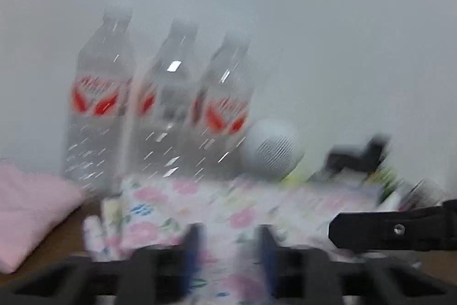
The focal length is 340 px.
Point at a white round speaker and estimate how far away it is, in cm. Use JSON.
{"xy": [271, 150], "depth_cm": 41.5}
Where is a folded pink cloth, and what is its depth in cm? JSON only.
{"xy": [2, 210], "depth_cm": 25.8}
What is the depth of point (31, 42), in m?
0.335
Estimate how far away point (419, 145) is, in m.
0.567
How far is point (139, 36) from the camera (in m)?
0.372
